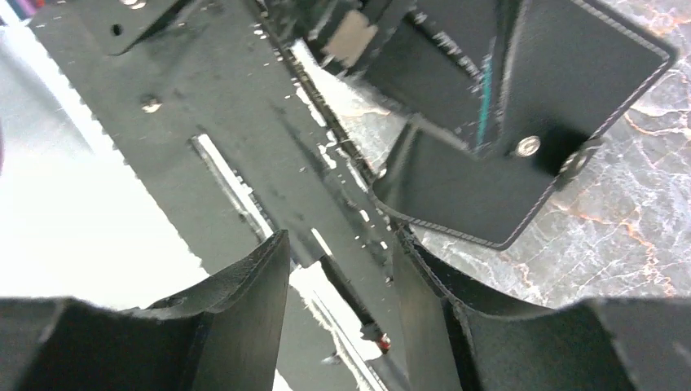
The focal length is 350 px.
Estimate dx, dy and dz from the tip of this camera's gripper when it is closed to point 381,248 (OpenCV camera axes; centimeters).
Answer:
(2.3, 1.2, 4.8)

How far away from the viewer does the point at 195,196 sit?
206mm

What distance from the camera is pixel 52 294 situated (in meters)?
0.244

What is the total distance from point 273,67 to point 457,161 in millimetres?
107

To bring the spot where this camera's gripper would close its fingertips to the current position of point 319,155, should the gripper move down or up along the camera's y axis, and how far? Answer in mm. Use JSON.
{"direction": "up", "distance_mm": 39}

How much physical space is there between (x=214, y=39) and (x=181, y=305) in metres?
0.162

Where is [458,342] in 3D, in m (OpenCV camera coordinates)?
(0.020, 0.026, 0.062)

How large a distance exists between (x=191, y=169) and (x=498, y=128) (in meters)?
0.162

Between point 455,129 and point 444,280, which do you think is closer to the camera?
point 444,280

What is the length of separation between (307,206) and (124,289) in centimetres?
14.1

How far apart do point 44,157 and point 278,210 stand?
0.516ft

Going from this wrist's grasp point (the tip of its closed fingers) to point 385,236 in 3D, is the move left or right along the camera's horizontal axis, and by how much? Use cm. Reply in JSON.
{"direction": "right", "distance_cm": 2.5}

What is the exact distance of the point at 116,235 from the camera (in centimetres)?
22.4

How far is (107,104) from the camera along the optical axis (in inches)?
8.02

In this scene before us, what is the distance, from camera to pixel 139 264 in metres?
0.226

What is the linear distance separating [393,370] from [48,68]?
0.274 metres

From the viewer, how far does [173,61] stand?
0.193 metres

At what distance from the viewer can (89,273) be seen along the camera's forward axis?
0.234 m

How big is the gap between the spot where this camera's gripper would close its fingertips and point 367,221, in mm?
49

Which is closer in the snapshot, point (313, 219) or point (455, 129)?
point (455, 129)

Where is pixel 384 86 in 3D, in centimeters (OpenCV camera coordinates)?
(1.2, -3.3, 10.4)

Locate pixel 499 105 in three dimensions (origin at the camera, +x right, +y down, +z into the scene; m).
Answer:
(0.057, -0.034, 0.129)

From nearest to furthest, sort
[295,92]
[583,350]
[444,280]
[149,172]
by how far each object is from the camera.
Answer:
1. [583,350]
2. [444,280]
3. [295,92]
4. [149,172]

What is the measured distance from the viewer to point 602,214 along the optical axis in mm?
174

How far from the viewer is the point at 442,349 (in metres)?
0.072

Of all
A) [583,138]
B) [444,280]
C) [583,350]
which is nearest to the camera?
[583,350]

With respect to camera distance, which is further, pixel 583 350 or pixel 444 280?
pixel 444 280
